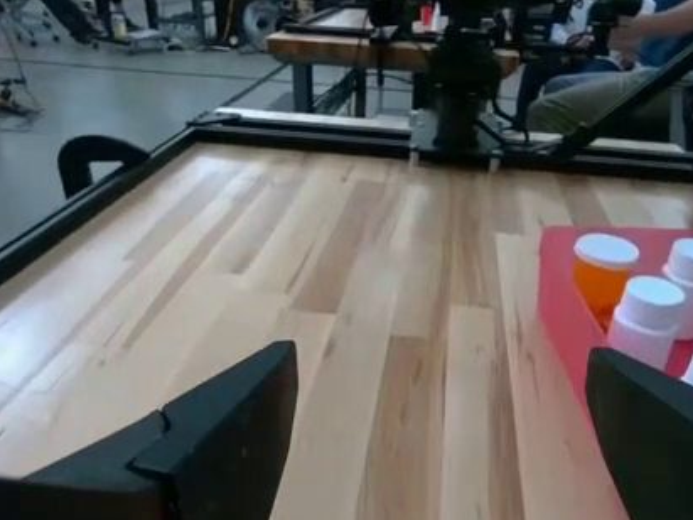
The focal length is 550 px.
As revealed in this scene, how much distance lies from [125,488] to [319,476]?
0.854 feet

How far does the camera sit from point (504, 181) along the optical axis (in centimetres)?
68.2

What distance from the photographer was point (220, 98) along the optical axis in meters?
3.767

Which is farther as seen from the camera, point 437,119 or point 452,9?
point 437,119

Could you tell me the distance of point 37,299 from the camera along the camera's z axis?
0.451 m

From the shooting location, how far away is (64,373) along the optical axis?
374 millimetres

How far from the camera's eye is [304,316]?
16.92 inches

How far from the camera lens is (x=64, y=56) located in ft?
15.500

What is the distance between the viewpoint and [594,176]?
2.326 ft

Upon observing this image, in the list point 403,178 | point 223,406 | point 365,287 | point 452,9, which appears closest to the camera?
point 223,406

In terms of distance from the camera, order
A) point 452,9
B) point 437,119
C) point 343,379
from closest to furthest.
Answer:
1. point 343,379
2. point 452,9
3. point 437,119

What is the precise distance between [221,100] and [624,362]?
388.4 centimetres

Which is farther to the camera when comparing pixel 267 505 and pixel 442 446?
pixel 442 446

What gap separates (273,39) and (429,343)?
4.727 ft

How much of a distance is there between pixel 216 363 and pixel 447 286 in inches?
7.89

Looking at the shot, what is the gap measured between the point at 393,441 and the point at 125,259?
313 millimetres

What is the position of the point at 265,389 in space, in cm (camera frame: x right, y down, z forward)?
(-1.3, 2.1, 8.8)

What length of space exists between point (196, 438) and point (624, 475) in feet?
0.230

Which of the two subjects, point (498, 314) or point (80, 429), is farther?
point (498, 314)

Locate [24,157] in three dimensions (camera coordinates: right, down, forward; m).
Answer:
(-1.573, -0.498, 2.861)

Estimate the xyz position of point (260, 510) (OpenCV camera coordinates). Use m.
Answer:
(-0.014, 0.041, 0.089)

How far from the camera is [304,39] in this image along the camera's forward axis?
1.638 metres

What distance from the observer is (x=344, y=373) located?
0.371 meters
